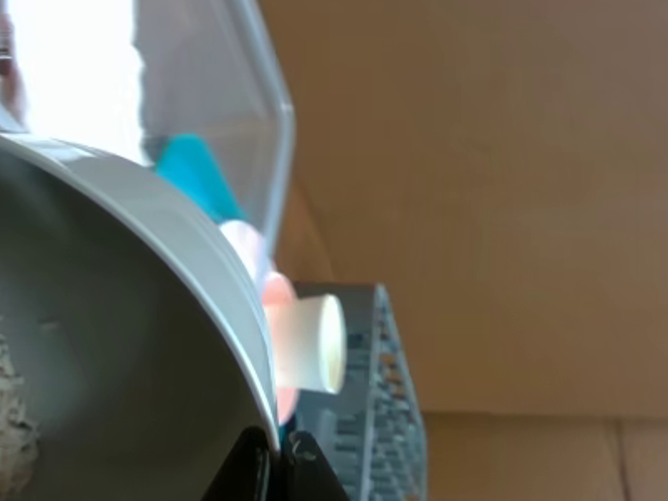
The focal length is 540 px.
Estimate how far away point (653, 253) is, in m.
0.69
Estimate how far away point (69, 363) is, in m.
0.15
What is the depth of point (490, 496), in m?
1.11
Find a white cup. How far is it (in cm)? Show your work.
Pixel: (306, 324)
Edge pixels: (301, 299), (316, 389)
Span in the image = sqrt((316 - 301)^2 + (389 - 299)^2) = 91 px
True span ≈ 7.0 cm
Distance from the camera = focal length * true span / span in the image = 540 * 7.0 / 91 = 41.5 cm
